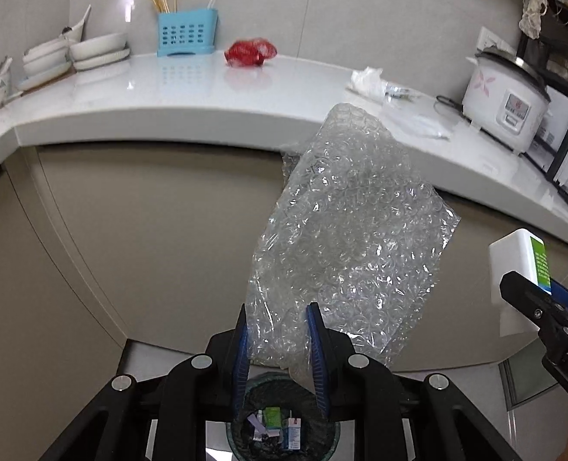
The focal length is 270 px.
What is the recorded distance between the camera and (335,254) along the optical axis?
141 mm

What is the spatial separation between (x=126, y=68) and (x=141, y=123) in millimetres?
361

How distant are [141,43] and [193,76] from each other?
51.6 cm

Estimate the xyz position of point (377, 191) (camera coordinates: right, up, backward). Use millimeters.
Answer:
(57, 25, -156)

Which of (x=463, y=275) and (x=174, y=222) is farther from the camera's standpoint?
(x=463, y=275)

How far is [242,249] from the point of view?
38.7 centimetres

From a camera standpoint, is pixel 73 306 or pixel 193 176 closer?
pixel 193 176

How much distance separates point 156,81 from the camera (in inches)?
12.19

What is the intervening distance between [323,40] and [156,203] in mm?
617

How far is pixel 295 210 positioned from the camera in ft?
0.44

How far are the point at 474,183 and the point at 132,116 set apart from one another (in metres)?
0.39

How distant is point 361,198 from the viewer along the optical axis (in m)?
0.15

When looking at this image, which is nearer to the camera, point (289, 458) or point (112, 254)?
point (112, 254)

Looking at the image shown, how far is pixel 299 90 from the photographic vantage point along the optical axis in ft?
1.04

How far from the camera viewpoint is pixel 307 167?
141mm

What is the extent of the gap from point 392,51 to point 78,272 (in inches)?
38.71

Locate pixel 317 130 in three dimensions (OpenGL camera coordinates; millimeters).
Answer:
(32, 96, -241)

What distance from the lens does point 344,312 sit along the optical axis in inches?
5.44

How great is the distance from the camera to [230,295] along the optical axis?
47.8cm

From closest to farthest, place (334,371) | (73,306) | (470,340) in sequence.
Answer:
1. (334,371)
2. (73,306)
3. (470,340)

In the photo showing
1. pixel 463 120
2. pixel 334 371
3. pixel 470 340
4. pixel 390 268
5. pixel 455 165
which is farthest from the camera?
pixel 470 340

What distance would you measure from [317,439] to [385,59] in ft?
3.52

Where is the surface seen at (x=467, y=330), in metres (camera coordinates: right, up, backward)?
(0.498, -0.258, -0.555)
